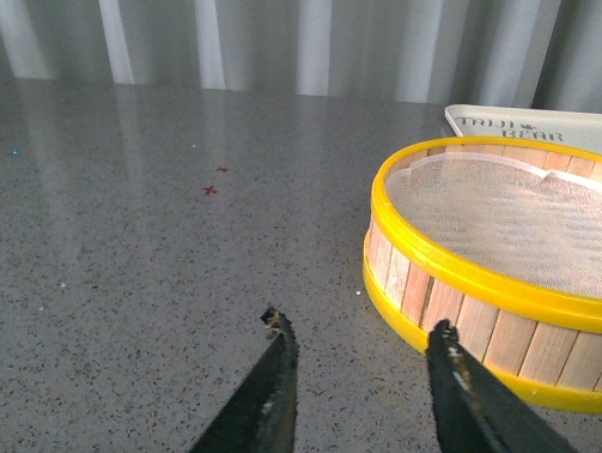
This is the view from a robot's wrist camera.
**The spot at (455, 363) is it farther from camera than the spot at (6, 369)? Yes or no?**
no

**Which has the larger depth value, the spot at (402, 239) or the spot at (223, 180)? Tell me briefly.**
That's the spot at (223, 180).

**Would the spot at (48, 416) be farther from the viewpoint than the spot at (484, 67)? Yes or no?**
no

